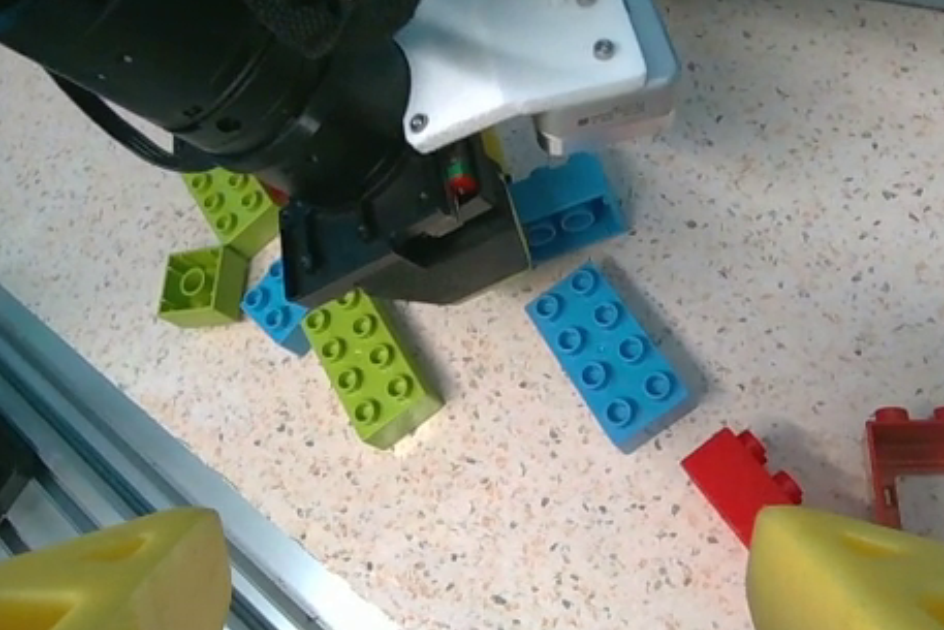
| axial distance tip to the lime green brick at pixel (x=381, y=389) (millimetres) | 191 |
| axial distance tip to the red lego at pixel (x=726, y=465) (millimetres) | 125 |
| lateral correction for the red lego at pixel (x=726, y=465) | right |
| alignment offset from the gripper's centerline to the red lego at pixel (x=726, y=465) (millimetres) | right 76 and down 98 |
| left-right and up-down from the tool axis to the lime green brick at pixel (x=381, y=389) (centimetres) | left 3.9 and down 11.7 |
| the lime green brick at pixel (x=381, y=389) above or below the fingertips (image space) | above |
